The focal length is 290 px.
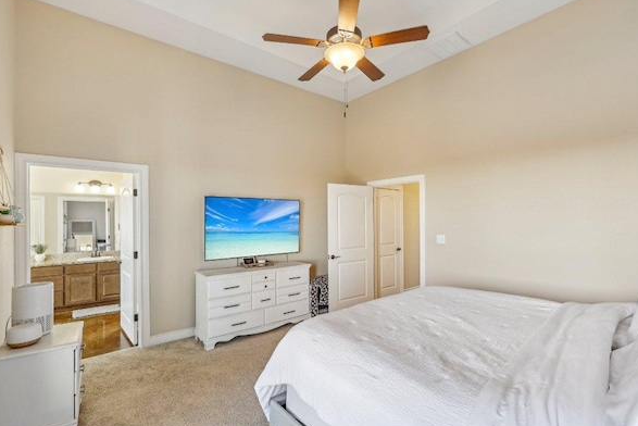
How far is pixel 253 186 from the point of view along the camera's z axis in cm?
403

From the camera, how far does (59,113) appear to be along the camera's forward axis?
2.84 metres

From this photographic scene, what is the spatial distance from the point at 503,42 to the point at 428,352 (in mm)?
3337

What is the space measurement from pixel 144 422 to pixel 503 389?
7.44 feet

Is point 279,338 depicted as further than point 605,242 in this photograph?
Yes

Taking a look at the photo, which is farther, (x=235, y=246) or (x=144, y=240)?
(x=235, y=246)

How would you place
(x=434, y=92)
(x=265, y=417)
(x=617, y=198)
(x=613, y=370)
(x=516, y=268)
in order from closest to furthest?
1. (x=613, y=370)
2. (x=265, y=417)
3. (x=617, y=198)
4. (x=516, y=268)
5. (x=434, y=92)

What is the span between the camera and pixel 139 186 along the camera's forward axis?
320cm

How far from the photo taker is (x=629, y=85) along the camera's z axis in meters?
2.38

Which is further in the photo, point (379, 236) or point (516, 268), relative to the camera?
point (379, 236)

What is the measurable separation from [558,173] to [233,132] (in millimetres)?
3631

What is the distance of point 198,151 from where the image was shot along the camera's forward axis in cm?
360

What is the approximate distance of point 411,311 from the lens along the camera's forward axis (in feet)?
6.72

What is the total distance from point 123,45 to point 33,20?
683mm

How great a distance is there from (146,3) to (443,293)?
3822 millimetres

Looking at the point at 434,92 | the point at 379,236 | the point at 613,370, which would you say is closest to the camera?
the point at 613,370

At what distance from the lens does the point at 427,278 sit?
376 cm

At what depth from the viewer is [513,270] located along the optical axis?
299 cm

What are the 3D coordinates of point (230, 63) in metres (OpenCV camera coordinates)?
(-1.13, -1.92, 3.83)

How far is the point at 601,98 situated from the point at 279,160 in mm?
3508

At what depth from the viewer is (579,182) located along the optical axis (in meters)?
2.61

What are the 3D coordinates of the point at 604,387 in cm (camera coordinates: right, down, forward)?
(92, 56, 92)

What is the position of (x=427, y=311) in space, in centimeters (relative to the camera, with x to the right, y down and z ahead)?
(78, 70, 206)
